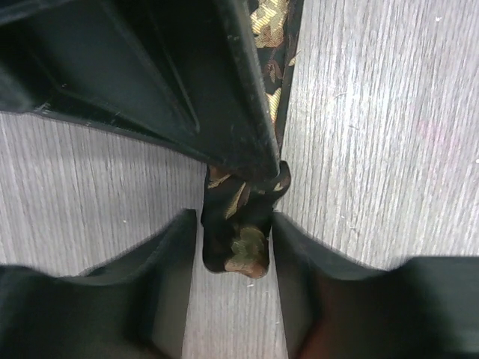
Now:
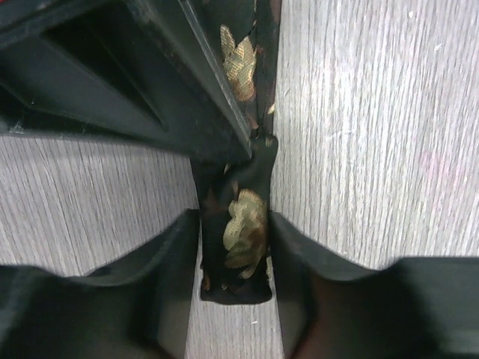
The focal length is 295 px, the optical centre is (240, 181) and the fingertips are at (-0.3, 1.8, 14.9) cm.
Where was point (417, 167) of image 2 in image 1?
[414, 135]
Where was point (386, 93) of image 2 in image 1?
[389, 60]
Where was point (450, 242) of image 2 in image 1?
[443, 212]
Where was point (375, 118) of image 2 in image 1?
[377, 84]
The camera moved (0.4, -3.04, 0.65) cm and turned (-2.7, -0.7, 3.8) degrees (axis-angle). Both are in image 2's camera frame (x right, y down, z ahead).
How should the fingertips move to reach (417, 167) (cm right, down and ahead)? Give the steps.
In image 1: (414, 135)
Lens distortion: small
With the camera's turn undone = (414, 135) rotated by (2.7, 0.7, -3.8) degrees = (417, 108)
Disparity in y = 108 - 167 = -59 px
Pixels from centre = 108 - 181 = -73 px
Depth = (focal length * move down - pixels from centre * move ahead) / disparity = (295 * (-3.04) - (-73) * 0.65) / (-59) = (-896.8 - (-47.45)) / (-59) = -849.35 / (-59) = 14.4 cm
Right of the camera = (x - centre x) * depth / focal length = (417 - 240) * 14.4 / 295 = 8.6 cm
Down from the camera = (y - centre y) * depth / focal length = (167 - 181) * 14.4 / 295 = -0.7 cm
Offset = (right, down, depth) - fingertips = (8.6, -0.7, 14.4) - (-0.3, 1.8, 14.9) = (8.9, -2.5, -0.5) cm
Would closing now pinch that exact spot? no
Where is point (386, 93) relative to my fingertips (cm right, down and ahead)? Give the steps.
In image 1: (389, 60)
Lens distortion: small
With the camera's turn undone = (389, 60) rotated by (2.7, 0.7, -3.8) degrees = (388, 33)
Disparity in y = 33 - 93 = -60 px
Pixels from centre = 33 - 181 = -148 px
Depth = (focal length * move down - pixels from centre * move ahead) / disparity = (295 * (-3.04) - (-148) * 0.65) / (-60) = (-896.8 - (-96.2)) / (-60) = -800.6 / (-60) = 13.3 cm
Right of the camera = (x - centre x) * depth / focal length = (386 - 240) * 13.3 / 295 = 6.6 cm
Down from the camera = (y - centre y) * depth / focal length = (93 - 181) * 13.3 / 295 = -4.0 cm
Offset = (right, down, depth) - fingertips = (6.6, -4.0, 13.3) - (-0.3, 1.8, 14.9) = (6.9, -5.8, -1.6) cm
Would closing now pinch that exact spot? no
